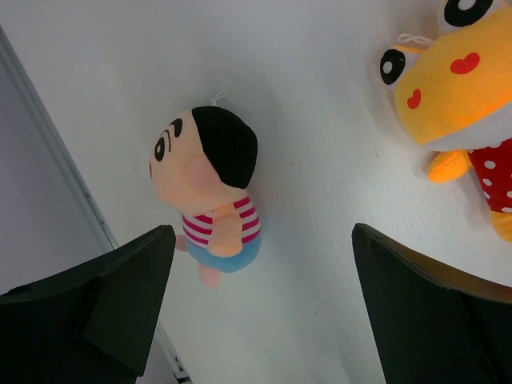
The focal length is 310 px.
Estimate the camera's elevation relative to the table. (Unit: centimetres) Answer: 33.1
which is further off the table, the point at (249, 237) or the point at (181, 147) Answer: point at (181, 147)
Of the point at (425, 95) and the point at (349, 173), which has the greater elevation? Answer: point at (425, 95)
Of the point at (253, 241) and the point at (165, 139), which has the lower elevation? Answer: point at (253, 241)
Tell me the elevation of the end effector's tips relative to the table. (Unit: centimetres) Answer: 19.6
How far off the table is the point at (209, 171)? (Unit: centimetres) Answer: 10.3
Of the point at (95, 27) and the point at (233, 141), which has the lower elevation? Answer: point at (95, 27)
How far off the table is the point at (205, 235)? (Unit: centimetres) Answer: 8.3
